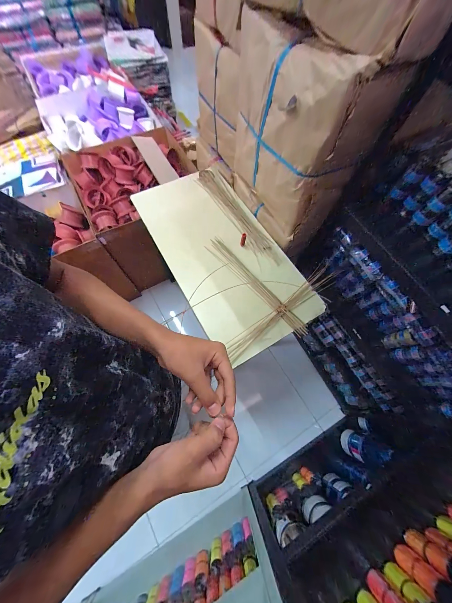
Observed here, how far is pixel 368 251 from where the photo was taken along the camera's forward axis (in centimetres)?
72.7

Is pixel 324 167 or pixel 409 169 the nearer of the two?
pixel 324 167

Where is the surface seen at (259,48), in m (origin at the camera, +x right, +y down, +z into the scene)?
(0.084, -0.633, 0.521)

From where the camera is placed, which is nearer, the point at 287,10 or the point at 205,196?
the point at 287,10

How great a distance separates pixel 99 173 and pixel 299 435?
190.0cm

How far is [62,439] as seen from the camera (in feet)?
0.666

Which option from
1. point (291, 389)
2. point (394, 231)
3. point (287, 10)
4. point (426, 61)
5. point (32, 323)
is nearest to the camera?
point (32, 323)

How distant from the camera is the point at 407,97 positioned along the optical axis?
427 mm

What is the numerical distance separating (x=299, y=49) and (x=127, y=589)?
1906mm

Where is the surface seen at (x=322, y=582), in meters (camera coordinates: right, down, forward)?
(0.293, 0.854, 0.632)

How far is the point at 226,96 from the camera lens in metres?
0.769

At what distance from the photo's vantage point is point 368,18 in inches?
12.52

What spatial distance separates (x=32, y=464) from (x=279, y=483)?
1.237m

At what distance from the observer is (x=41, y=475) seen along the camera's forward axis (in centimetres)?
17.8

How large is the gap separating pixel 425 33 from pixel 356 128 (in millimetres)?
138

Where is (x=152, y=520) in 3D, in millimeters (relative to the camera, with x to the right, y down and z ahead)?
(-393, 1180, 1119)

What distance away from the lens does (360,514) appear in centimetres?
81.6

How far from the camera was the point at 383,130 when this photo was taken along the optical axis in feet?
1.592

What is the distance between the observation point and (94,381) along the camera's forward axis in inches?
9.53

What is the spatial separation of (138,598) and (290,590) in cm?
68.1

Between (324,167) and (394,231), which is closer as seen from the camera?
(324,167)

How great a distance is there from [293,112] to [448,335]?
0.757 m

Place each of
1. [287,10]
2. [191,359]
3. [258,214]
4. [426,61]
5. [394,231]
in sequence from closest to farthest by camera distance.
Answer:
[191,359] < [426,61] < [287,10] < [394,231] < [258,214]
